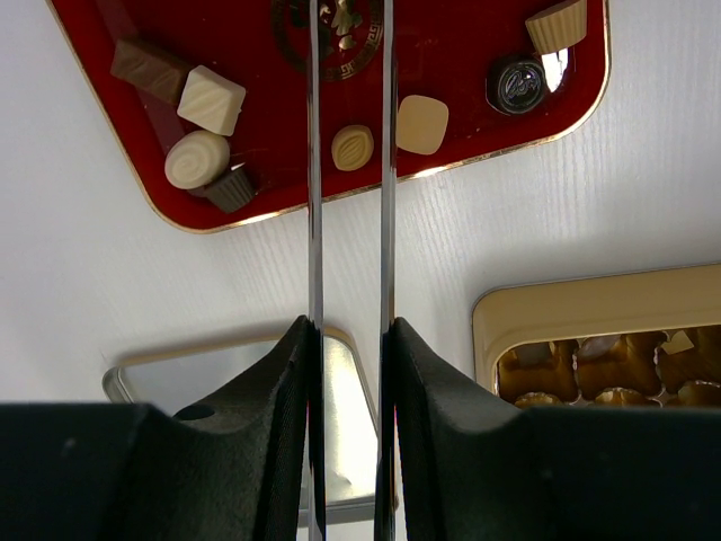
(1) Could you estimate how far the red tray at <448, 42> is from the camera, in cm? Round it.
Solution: That's 21 centimeters.
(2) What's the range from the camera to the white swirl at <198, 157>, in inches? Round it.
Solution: 9 inches from the camera.
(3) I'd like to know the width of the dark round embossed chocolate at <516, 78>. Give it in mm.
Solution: Close to 27 millimeters.
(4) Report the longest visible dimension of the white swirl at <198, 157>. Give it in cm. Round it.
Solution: around 4 centimeters
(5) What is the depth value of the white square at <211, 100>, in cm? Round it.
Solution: The depth is 22 centimeters.
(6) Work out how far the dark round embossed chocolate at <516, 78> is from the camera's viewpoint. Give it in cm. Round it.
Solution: Approximately 20 centimeters.
